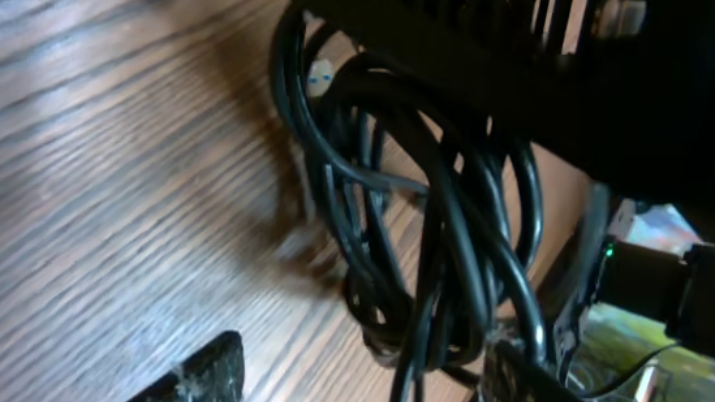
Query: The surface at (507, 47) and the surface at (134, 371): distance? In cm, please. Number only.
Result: 14.3
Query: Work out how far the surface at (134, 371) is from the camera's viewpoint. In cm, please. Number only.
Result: 13.7
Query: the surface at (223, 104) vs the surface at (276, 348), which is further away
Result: surface at (276, 348)
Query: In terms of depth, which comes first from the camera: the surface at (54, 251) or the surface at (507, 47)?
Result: surface at (507, 47)
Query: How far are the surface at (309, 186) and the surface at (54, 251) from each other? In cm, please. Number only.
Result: 7.9
